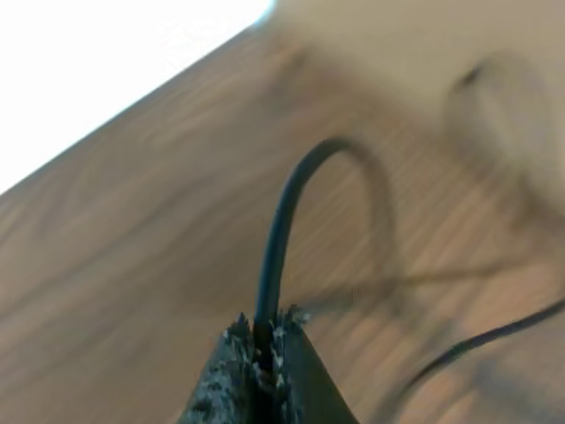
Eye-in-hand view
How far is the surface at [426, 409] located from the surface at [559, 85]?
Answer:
0.198 metres
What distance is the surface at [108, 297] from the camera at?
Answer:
0.328 metres
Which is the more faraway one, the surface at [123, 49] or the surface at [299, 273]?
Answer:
the surface at [123, 49]
